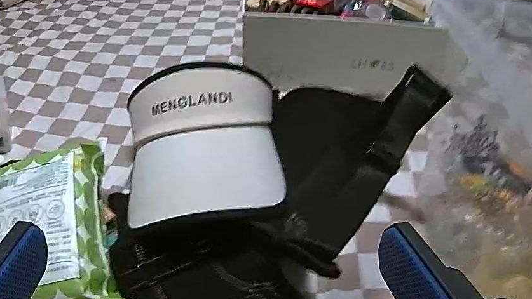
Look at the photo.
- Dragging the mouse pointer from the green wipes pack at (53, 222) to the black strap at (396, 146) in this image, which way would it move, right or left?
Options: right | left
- right
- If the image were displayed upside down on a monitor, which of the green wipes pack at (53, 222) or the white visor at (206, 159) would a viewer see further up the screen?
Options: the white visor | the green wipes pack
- the green wipes pack
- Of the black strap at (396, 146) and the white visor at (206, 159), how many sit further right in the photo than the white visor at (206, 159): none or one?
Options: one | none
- one
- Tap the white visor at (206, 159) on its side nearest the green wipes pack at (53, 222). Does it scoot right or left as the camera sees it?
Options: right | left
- right
